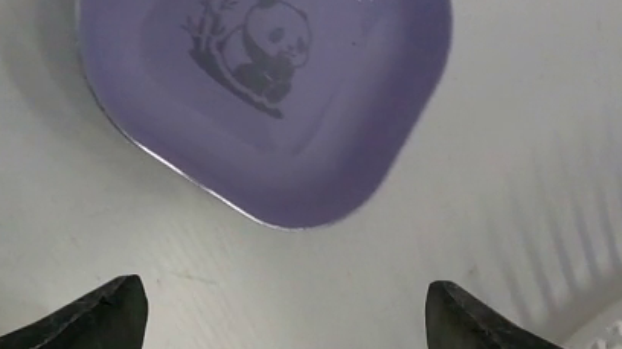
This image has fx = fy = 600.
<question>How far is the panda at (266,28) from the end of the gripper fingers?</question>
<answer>approx. 15.3 cm</answer>
